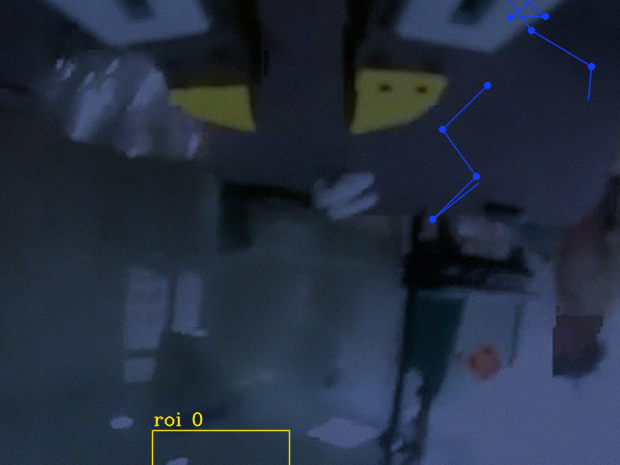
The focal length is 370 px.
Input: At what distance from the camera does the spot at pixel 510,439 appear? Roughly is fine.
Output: 124 in.
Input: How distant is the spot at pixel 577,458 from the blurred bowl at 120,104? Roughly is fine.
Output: 190 in.
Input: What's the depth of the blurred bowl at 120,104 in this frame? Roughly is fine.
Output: 12 in.
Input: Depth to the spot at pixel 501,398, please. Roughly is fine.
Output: 134 in.
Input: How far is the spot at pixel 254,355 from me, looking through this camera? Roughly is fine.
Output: 35 in.
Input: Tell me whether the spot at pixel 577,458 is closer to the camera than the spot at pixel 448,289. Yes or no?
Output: No.
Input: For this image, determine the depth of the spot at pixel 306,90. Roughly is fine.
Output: 15 in.
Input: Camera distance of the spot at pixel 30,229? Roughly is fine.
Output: 17 in.
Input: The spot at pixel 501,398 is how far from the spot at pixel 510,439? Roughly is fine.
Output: 20 in.
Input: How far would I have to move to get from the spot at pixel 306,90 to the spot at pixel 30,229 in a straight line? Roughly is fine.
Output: 17 in.
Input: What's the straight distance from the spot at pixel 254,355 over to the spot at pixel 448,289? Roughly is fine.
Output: 21 in.
